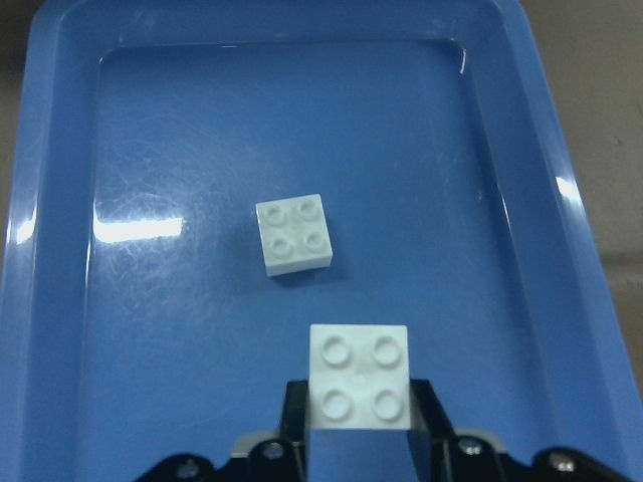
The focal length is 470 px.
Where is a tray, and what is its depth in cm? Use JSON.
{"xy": [153, 343], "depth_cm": 21.8}
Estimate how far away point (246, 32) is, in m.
0.27
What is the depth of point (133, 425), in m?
0.21
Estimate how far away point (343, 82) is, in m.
0.27
